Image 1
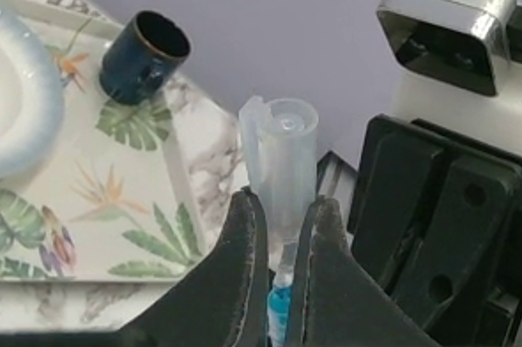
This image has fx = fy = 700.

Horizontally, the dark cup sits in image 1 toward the left.
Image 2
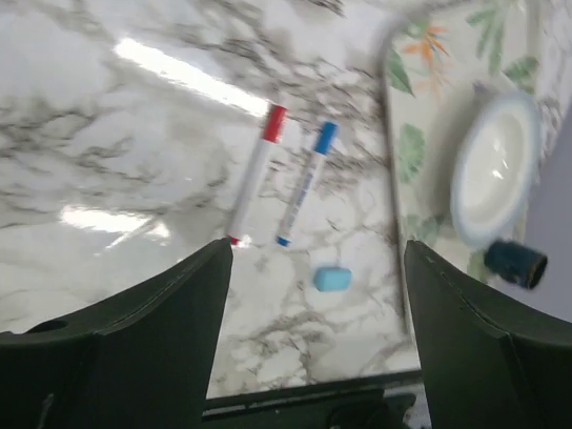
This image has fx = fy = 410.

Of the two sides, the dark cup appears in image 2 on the right.
